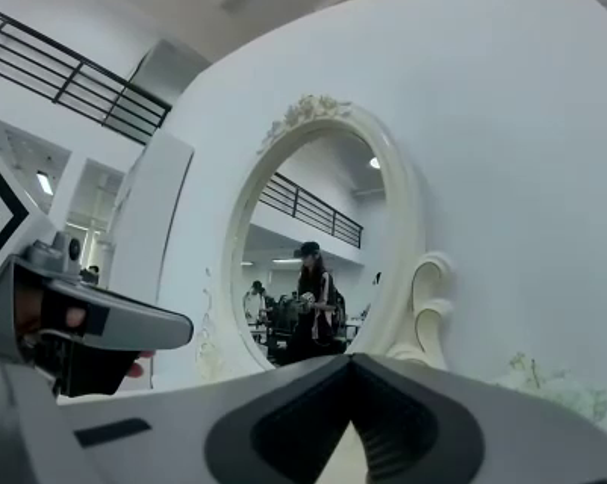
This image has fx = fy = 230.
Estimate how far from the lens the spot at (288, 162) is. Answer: The estimated depth of the spot at (288, 162) from the camera is 616 mm.
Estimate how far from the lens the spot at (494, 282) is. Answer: The estimated depth of the spot at (494, 282) from the camera is 236 mm.
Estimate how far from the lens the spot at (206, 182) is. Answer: The estimated depth of the spot at (206, 182) from the camera is 944 mm.
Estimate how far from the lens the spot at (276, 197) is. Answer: The estimated depth of the spot at (276, 197) from the camera is 616 mm.
